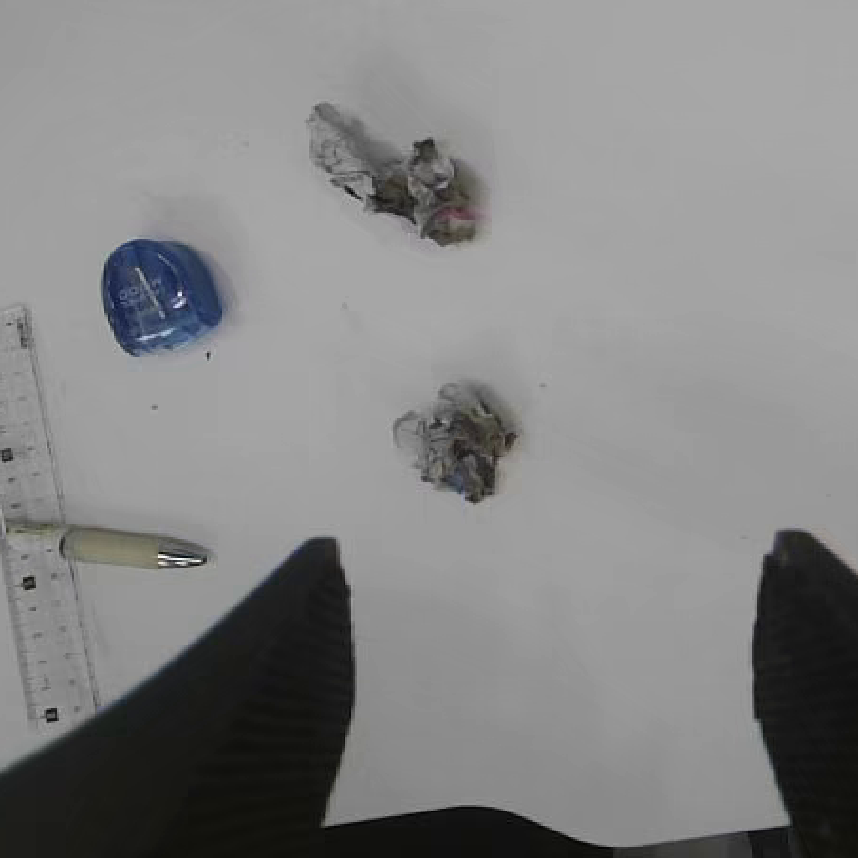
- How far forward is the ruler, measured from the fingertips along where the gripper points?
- approximately 22.2 centimeters
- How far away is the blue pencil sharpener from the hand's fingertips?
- approximately 26.5 centimeters
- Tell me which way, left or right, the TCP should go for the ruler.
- left
